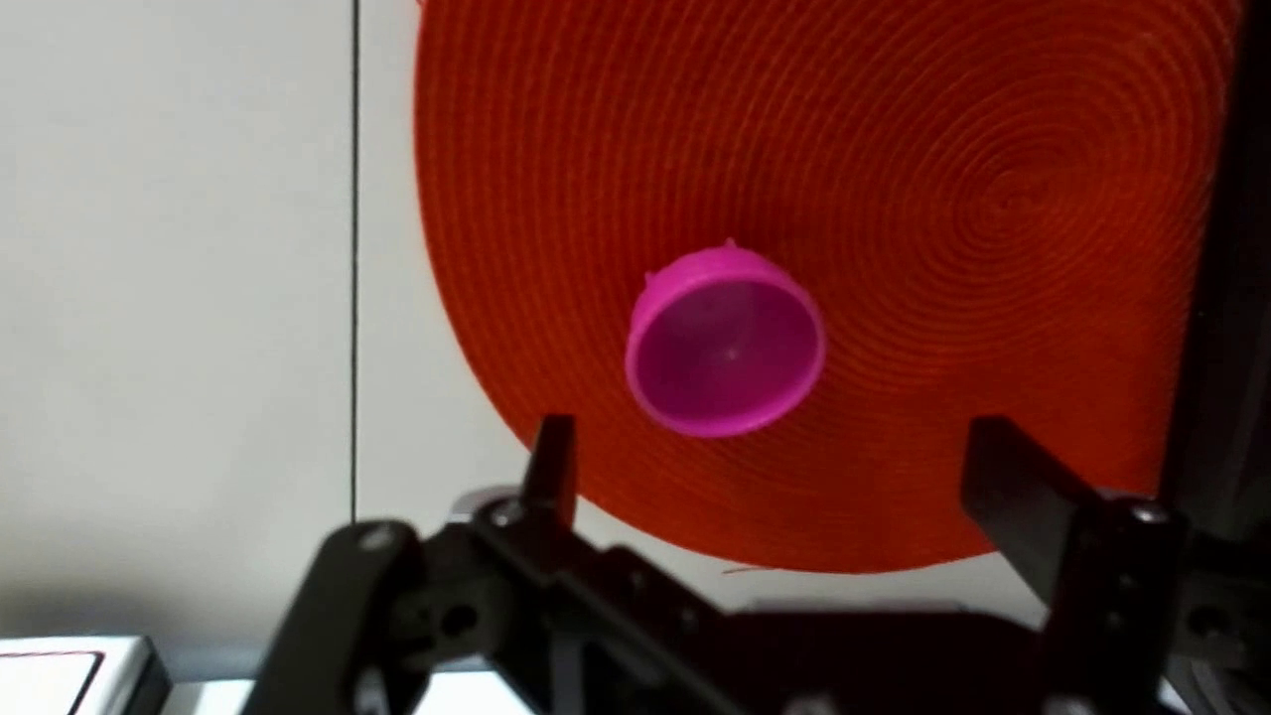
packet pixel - not visible
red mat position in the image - <993, 299>
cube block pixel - cube block not visible
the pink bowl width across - 5.9 cm
